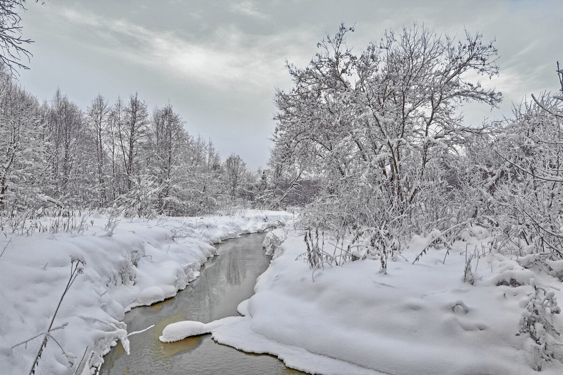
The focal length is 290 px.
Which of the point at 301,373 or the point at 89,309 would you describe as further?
the point at 89,309

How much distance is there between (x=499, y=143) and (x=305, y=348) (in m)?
4.80

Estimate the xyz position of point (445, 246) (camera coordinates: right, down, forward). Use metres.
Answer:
(2.69, 0.96, 4.74)

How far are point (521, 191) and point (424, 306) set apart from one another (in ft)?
9.30

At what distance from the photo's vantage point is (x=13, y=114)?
42.8ft

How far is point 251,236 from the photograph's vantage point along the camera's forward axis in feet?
54.8

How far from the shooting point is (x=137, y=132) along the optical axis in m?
19.4

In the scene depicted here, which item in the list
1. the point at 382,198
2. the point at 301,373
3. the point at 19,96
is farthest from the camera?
the point at 19,96

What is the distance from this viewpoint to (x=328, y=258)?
516 cm

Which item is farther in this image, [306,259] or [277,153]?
[277,153]

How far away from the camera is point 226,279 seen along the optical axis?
780 centimetres

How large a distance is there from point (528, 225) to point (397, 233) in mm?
1980

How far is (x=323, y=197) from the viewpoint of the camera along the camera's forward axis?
820 cm

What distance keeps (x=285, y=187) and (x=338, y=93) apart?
19439mm

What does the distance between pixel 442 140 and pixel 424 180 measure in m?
1.16

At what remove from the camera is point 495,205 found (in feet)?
16.1

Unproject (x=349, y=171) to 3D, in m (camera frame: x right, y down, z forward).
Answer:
(1.93, -0.45, 8.25)

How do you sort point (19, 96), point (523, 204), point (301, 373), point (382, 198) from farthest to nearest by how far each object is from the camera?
point (19, 96)
point (382, 198)
point (523, 204)
point (301, 373)

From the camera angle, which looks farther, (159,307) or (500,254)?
(159,307)

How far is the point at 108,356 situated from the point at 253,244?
9514 millimetres

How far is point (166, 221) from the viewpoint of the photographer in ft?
39.3

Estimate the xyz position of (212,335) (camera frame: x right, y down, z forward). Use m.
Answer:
(-1.07, 2.29, 4.50)

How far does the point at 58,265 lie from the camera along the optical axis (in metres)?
4.38
